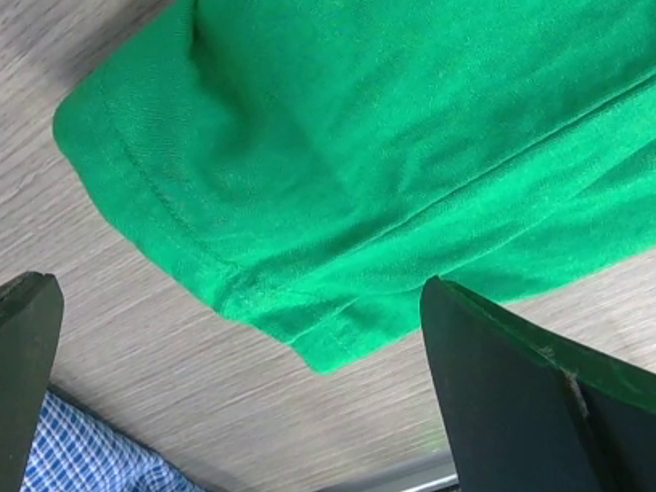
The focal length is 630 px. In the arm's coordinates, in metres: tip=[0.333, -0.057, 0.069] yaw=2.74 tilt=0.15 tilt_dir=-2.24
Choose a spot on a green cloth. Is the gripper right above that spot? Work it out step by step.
Green cloth: pixel (483, 74)
Where the gripper would land: (236, 215)
Offset right in the picture ~ 0.058 m
Offset up in the picture ~ 0.038 m
Picture right, in the arm's axes = (cos(yaw), sin(yaw)) = (cos(2.74), sin(2.74)) = (-0.920, 0.391)
Picture up, in the arm's axes = (-sin(yaw), cos(yaw)) = (-0.391, -0.920)
Move = offset right * picture right + offset up * picture up = 0.058 * (-0.920, 0.391) + 0.038 * (-0.391, -0.920) = (-0.068, -0.012) m
Target = tip + move = (0.333, -0.057) + (-0.068, -0.012) = (0.265, -0.069) m
Distance to move = sqrt((-0.068)**2 + (-0.012)**2) = 0.069 m
Lined up (within 0.02 m)? 0.069 >= 0.02, so no
